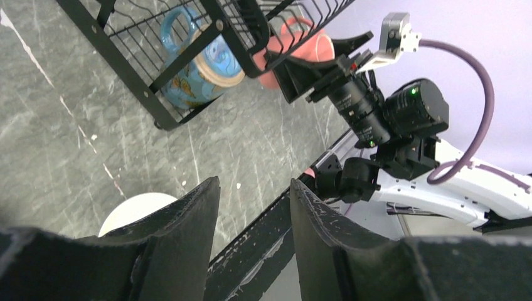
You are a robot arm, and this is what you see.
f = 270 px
If the blue mug at (213,73) were mistakenly moved to exactly where the pink mug at (315,51) is, would it shift to the right or left? Right
Suppose the pink mug at (315,51) was accidentally set down in the blue mug at (213,73)'s spot. To return it, should it go right or left in this view? Right
